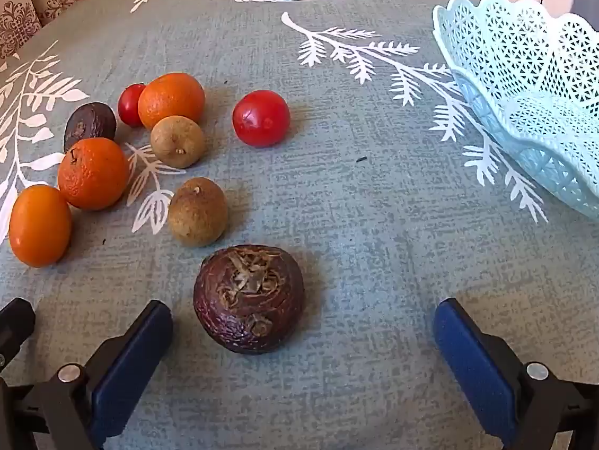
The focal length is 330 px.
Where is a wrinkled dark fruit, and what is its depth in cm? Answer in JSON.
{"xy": [248, 287], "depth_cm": 9.7}
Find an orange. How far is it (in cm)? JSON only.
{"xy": [95, 168], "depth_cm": 12.9}
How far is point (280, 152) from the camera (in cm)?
16.1
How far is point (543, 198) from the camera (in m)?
0.132
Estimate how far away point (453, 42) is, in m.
0.160
